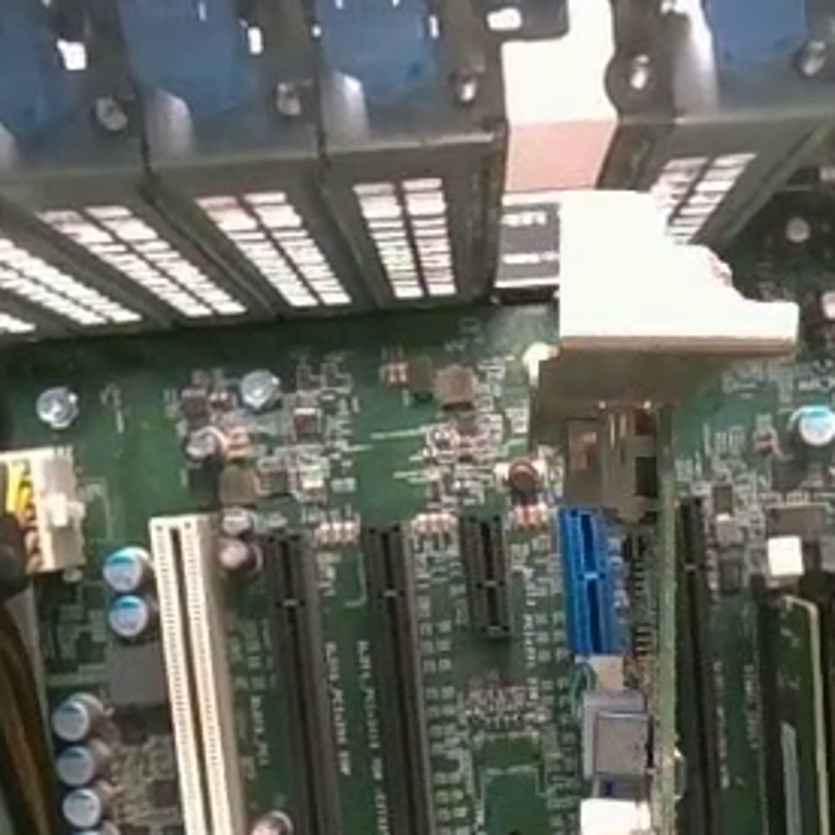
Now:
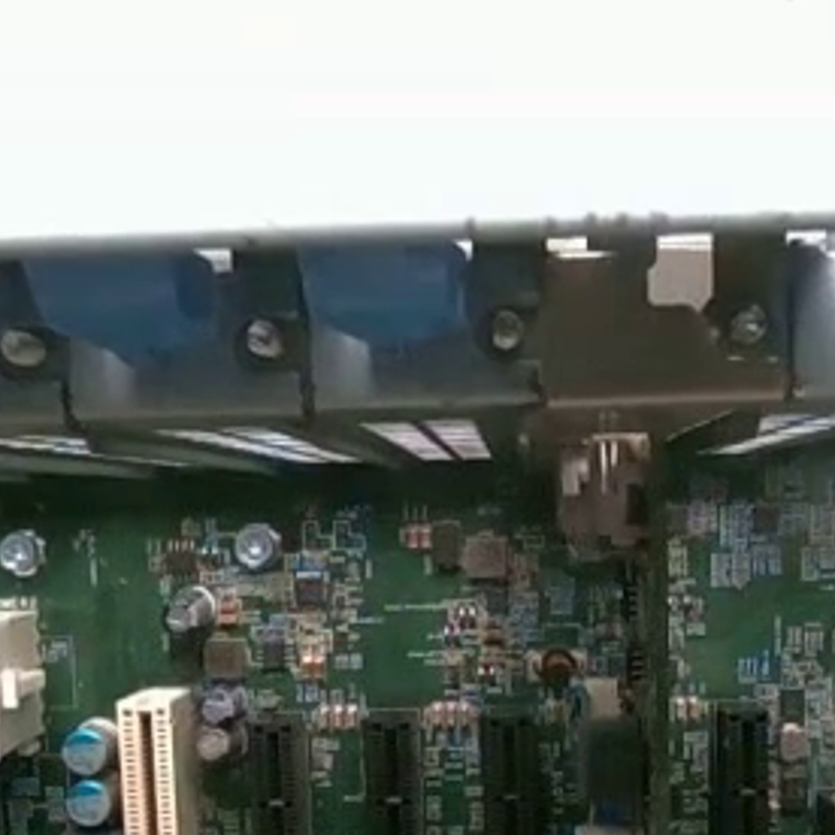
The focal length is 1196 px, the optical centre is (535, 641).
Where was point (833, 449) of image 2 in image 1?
[742, 275]
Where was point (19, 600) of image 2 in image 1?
[57, 448]
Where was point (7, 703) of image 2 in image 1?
[58, 522]
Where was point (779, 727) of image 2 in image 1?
[713, 517]
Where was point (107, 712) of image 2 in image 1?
[139, 539]
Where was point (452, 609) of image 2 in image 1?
[429, 433]
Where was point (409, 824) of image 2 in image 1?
[405, 618]
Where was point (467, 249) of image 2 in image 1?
[433, 18]
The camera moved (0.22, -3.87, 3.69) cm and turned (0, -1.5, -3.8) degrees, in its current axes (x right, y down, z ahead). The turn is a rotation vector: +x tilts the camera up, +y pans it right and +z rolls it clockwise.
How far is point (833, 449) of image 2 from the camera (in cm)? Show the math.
In image 1: (742, 275)
Lens distortion: small
With the camera's turn undone = (742, 275) rotated by (0, 1.5, 3.8) degrees = (798, 289)
Disparity in y = 289 - 449 = -160 px
Pixels from centre = 289 - 641 = -352 px
Depth = (focal length * move down - pixels from centre * move ahead) / disparity = (1196 * (-3.87) - (-352) * 3.69) / (-160) = (-4628.52 - (-1298.88)) / (-160) = -3329.64 / (-160) = 20.8 cm
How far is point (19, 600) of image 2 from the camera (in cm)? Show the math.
In image 1: (57, 448)
Lens distortion: small
With the camera's turn undone = (57, 448) rotated by (0, 1.5, 3.8) degrees = (107, 420)
Disparity in y = 420 - 600 = -180 px
Pixels from centre = 420 - 641 = -221 px
Depth = (focal length * move down - pixels from centre * move ahead) / disparity = (1196 * (-3.87) - (-221) * 3.69) / (-180) = (-4628.52 - (-815.49)) / (-180) = -3813.03 / (-180) = 21.2 cm
